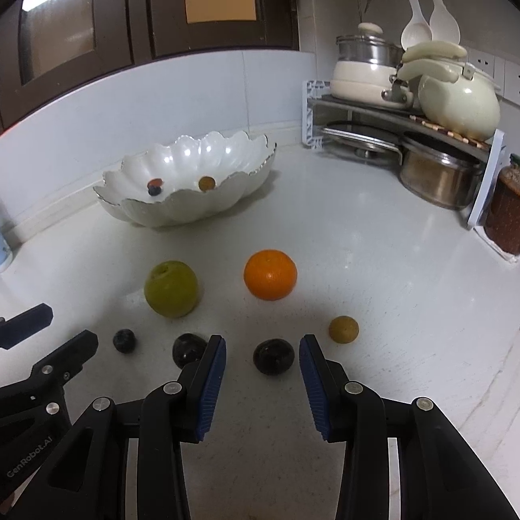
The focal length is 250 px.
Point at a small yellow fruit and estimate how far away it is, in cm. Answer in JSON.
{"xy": [343, 329], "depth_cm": 17.2}
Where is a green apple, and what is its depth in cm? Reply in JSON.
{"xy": [171, 289], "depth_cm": 18.3}
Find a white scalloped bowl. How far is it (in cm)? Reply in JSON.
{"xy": [179, 208], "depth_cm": 25.4}
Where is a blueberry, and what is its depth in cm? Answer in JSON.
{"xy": [125, 341], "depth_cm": 17.8}
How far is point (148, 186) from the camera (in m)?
0.38
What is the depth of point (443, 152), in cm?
26.4
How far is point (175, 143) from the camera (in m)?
0.42
